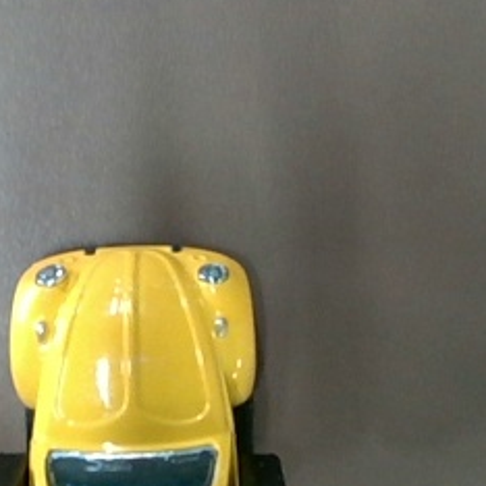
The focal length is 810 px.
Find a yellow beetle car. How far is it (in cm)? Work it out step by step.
Pixel: (133, 341)
Edge pixels: (30, 464), (235, 464)
Size in the image = 235 - 30 = 205 px
Real size ~ 3.5 cm
Depth = focal length * real size / size in the image = 810 * 3.5 / 205 = 13.8 cm
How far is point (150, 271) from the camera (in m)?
0.15
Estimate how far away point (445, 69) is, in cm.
17.2
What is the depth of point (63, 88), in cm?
17.0
